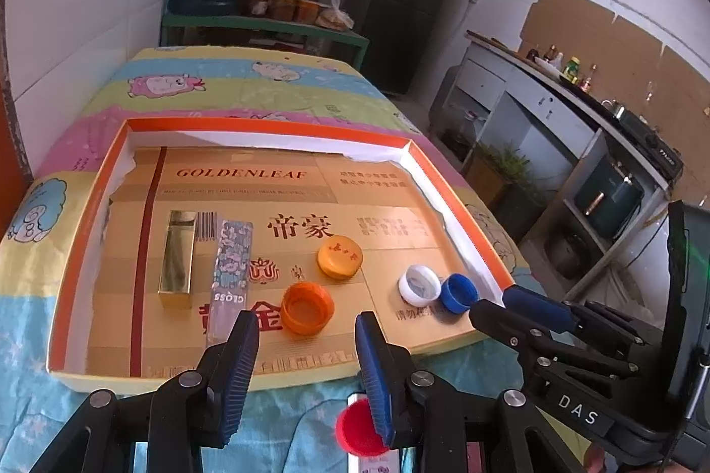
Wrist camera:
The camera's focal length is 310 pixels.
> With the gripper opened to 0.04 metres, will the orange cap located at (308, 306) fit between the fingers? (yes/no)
Yes
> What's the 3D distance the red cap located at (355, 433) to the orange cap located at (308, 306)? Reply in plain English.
Measured point to point, the red cap located at (355, 433) and the orange cap located at (308, 306) are 0.081 metres apart.
